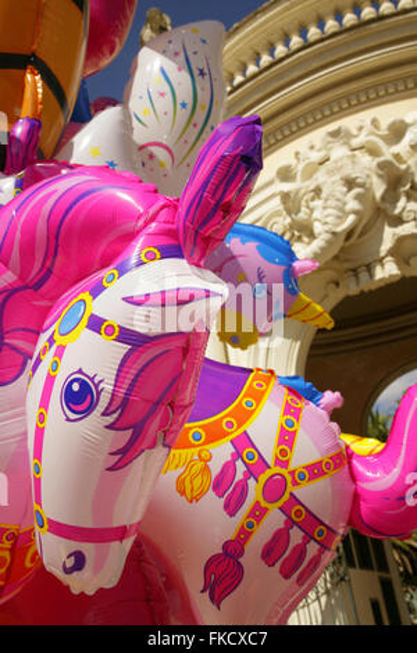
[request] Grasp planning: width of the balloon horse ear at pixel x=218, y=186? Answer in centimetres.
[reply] 9cm
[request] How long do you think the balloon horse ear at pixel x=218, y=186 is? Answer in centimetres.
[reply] 23cm
